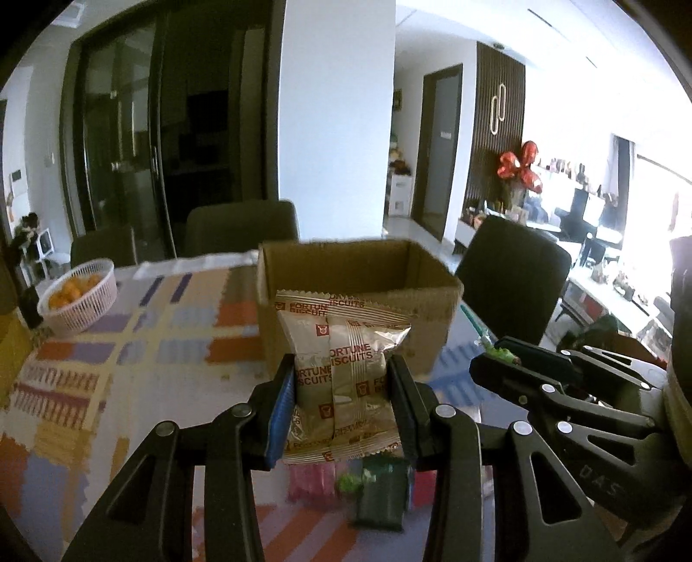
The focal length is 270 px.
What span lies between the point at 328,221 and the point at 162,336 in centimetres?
122.4

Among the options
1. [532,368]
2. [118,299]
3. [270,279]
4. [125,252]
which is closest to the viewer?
[532,368]

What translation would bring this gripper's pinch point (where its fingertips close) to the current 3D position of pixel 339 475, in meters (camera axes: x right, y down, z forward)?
(-0.003, 0.158, 0.105)

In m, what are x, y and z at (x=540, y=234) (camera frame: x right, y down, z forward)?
(0.605, -0.181, 0.636)

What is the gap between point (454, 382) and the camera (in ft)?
1.173

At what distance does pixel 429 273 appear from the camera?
367 millimetres

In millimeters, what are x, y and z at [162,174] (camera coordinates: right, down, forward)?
(-1094, -723, 1221)

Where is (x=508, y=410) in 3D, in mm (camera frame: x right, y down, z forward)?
(241, 170, 305)

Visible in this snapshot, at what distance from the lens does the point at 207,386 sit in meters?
0.329

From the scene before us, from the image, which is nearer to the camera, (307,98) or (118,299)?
(118,299)

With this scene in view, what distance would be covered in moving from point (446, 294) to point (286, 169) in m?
1.264

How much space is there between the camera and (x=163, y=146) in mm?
1163

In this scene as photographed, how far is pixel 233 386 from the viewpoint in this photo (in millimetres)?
334

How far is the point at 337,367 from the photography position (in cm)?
10.6

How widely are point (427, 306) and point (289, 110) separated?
1.305 metres

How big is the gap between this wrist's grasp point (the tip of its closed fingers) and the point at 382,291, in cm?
32.2

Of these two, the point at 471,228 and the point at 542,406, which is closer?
the point at 542,406

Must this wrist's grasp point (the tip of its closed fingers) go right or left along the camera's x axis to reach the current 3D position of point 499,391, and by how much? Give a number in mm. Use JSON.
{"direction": "right", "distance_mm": 79}

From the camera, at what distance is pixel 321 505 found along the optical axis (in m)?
0.208

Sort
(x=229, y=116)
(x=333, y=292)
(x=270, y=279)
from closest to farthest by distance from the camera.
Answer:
(x=270, y=279)
(x=333, y=292)
(x=229, y=116)

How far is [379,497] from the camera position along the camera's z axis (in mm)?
199

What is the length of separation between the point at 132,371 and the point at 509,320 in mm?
939

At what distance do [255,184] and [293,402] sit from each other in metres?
1.582

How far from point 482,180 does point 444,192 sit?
77.4 cm

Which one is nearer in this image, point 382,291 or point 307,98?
point 382,291

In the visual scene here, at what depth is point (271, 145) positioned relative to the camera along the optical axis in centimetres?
119.1

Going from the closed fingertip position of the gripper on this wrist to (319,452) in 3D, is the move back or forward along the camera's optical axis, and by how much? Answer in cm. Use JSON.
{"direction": "back", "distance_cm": 2.1}
